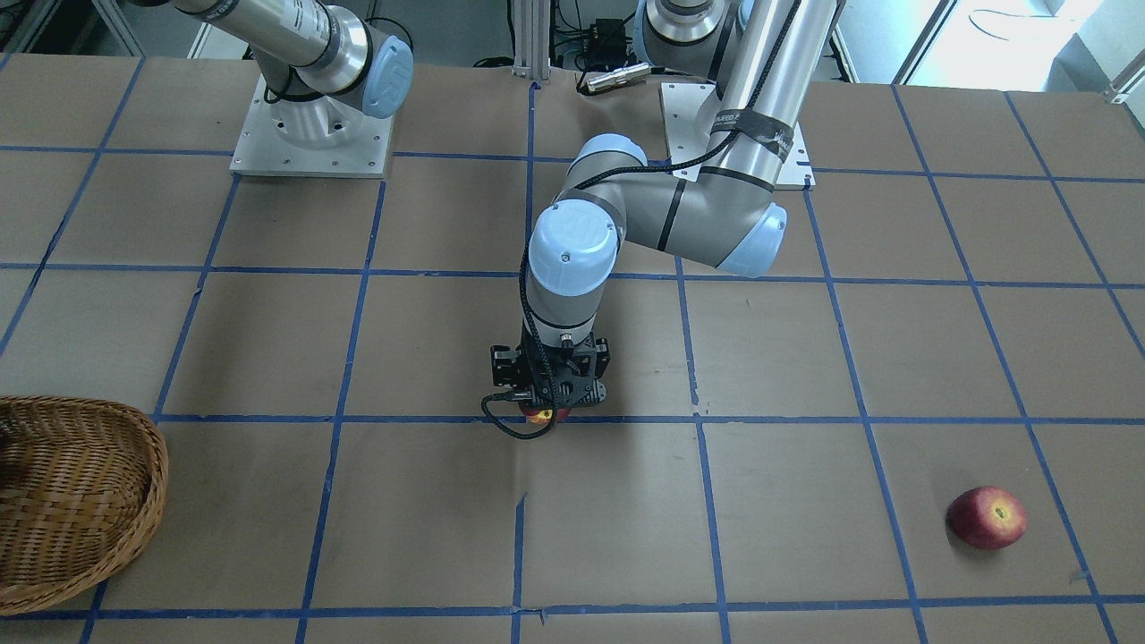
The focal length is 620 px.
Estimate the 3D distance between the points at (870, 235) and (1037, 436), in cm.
38.1
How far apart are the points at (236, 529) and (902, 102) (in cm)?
133.5
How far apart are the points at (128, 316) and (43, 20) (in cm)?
224.4
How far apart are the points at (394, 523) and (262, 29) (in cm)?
59.9
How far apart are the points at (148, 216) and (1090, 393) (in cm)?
146.0
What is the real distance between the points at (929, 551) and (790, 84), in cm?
60.8
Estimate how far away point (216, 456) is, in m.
0.807
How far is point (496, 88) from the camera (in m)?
1.173
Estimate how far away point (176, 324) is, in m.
0.903
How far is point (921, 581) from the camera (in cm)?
77.1
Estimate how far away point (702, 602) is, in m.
0.747
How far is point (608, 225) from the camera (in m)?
0.547
